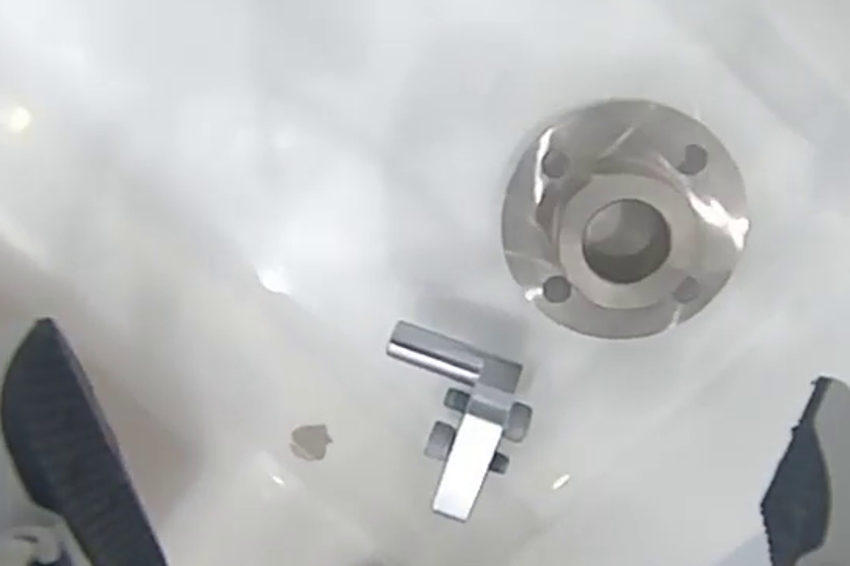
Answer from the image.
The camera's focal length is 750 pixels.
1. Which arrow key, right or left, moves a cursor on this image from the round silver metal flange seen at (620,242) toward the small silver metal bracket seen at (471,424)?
Left
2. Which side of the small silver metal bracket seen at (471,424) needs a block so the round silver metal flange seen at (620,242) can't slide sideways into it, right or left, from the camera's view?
Right
